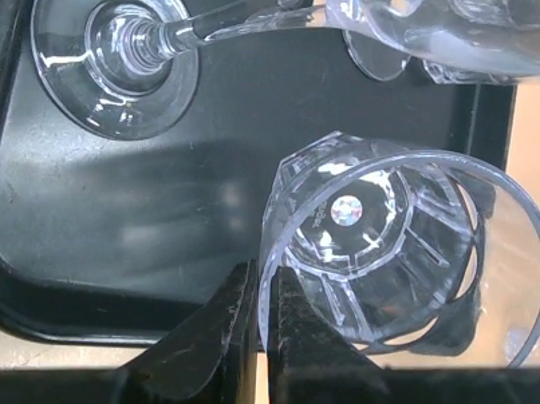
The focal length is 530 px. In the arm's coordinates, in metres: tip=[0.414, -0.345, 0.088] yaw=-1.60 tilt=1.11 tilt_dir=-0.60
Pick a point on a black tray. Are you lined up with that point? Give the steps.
Black tray: at (110, 226)
Where the gripper would land if lowered straight down: (135, 258)
Gap right in the picture: about -0.010 m
Gap up in the picture: about 0.013 m
Picture right, in the arm's axes = (cos(yaw), sin(yaw)) = (cos(-1.60), sin(-1.60)) = (-0.029, -1.000)
Picture up, in the arm's axes = (-sin(yaw), cos(yaw)) = (1.000, -0.029)
Move = gap right * picture right + gap up * picture up = -0.010 * (-0.029, -1.000) + 0.013 * (1.000, -0.029) = (0.013, 0.010) m
New position = tip + move = (0.414, -0.345) + (0.013, 0.010) = (0.427, -0.335) m
Distance to move = sqrt(0.013^2 + 0.010^2) = 0.016 m
Lined up (within 0.02 m)? 0.016 < 0.02, so yes
